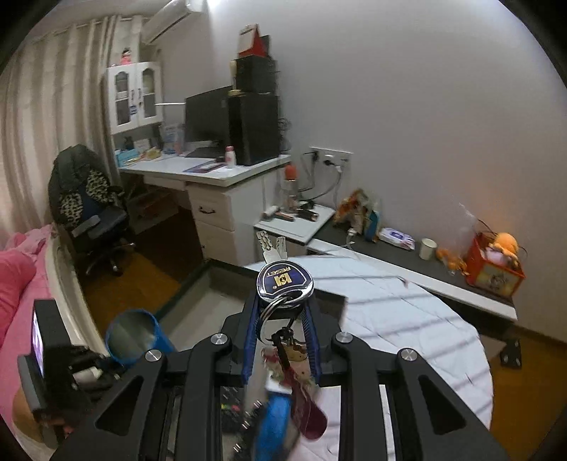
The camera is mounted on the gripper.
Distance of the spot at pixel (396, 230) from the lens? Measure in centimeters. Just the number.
107
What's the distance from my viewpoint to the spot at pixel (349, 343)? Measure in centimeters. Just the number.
7
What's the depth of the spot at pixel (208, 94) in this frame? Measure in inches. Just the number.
44
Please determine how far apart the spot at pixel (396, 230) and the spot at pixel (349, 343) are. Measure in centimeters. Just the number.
117
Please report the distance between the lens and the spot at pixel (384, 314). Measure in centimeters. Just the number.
32
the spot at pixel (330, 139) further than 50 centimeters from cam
yes
